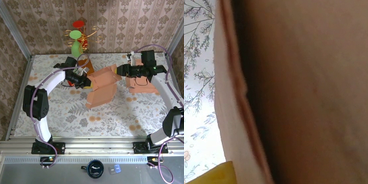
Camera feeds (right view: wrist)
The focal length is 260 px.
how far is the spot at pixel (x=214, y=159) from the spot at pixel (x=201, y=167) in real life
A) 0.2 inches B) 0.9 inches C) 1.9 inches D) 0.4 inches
B
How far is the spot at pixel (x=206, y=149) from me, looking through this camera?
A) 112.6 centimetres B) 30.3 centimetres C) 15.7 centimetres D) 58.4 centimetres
B
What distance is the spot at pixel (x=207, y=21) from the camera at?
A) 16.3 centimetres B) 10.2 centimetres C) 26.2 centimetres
C
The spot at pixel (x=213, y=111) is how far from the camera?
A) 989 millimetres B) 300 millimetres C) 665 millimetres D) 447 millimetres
B
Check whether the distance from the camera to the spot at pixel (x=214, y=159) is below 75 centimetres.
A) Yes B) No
A
